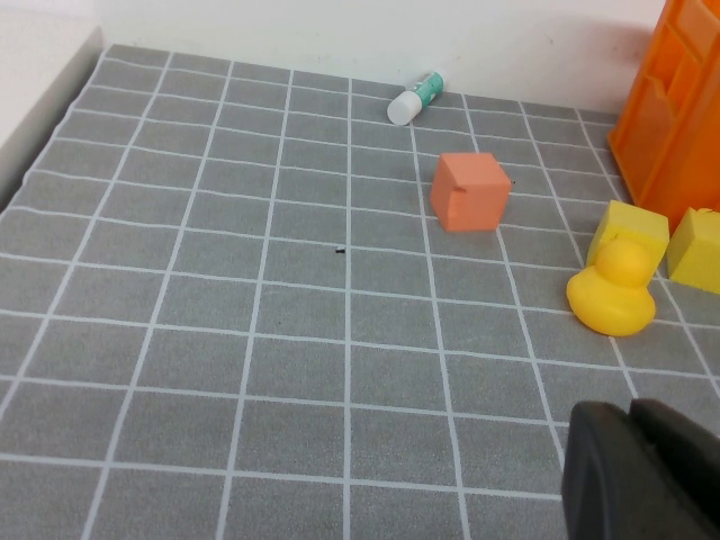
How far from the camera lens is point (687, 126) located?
43.0 cm

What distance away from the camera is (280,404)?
322 millimetres

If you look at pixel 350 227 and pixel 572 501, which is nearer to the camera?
pixel 572 501

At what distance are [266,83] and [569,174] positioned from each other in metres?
0.256

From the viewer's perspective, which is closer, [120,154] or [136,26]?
[120,154]

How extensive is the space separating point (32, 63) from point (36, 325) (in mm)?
269

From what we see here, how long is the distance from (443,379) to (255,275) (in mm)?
122

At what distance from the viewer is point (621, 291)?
0.380 m

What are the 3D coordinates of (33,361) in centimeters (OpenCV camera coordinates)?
(-15.2, 3.9, 32.2)

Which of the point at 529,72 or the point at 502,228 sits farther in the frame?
the point at 529,72

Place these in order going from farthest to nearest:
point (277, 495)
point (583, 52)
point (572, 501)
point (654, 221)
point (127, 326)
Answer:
1. point (583, 52)
2. point (654, 221)
3. point (127, 326)
4. point (277, 495)
5. point (572, 501)

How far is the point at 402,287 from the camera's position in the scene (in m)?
0.397

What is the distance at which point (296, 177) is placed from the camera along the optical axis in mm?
470

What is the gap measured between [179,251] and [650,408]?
0.327 meters

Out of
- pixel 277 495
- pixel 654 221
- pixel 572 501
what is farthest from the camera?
pixel 654 221

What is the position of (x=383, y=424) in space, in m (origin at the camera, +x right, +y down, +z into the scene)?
(0.013, 0.069, 0.321)

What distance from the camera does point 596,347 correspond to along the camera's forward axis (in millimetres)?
381

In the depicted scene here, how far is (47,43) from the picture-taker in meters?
0.540

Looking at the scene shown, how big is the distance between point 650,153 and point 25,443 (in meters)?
0.423

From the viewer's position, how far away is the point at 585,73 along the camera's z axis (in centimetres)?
58.4

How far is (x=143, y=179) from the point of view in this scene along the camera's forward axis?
444 mm

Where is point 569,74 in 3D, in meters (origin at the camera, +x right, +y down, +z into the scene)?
(0.183, -0.175, 0.585)

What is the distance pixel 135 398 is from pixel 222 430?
0.044 metres
